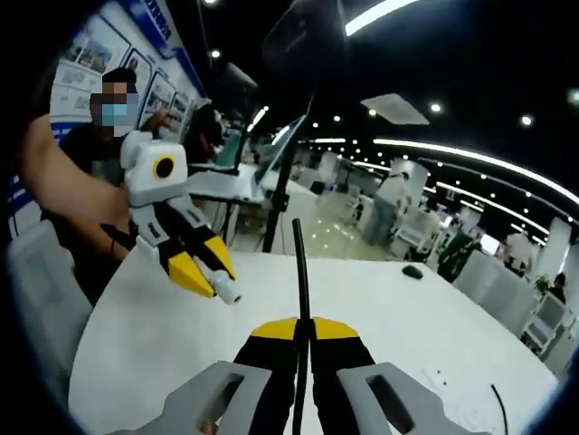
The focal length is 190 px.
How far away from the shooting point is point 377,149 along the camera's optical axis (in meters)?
5.239

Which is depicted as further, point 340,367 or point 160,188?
point 160,188

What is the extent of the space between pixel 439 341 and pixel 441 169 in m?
6.384

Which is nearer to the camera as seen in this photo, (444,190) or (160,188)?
(160,188)

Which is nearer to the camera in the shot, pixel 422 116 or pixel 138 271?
pixel 138 271

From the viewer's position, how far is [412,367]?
23.7 centimetres

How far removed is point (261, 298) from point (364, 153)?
5.967 m

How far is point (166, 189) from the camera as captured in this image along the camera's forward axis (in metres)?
0.185

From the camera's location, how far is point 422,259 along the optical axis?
2896 mm

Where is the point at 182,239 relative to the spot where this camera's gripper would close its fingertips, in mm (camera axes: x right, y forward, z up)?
(-137, 69, 44)

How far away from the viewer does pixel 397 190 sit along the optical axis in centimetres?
335.2

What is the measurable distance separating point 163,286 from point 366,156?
20.042ft

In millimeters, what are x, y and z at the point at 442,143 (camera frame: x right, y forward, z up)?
(3374, 3192, 1877)

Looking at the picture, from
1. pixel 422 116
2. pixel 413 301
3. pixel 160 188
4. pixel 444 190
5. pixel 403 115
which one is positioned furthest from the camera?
pixel 444 190

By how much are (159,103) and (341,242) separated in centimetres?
375.4

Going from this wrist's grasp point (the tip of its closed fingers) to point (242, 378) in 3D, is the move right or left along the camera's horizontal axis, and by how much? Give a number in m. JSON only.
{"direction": "left", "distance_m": 0.022}

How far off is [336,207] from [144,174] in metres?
5.245

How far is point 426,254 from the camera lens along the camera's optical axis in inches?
113.79

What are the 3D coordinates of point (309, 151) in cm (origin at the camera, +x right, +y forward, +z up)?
(38.6, 550.6, 220.5)

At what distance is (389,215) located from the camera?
354.8 centimetres

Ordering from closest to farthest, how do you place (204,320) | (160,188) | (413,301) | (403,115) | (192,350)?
(160,188), (192,350), (204,320), (413,301), (403,115)

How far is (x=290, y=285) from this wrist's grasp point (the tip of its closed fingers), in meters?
0.321

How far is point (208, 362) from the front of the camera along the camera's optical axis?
19.0 centimetres

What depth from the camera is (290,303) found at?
37.4 cm

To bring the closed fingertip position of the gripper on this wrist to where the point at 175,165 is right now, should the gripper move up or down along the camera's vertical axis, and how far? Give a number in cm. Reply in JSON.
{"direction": "up", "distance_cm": 13.0}

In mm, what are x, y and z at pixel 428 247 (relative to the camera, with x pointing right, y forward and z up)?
(2347, 2837, -412)

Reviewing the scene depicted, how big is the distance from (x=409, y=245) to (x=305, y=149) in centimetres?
400.3
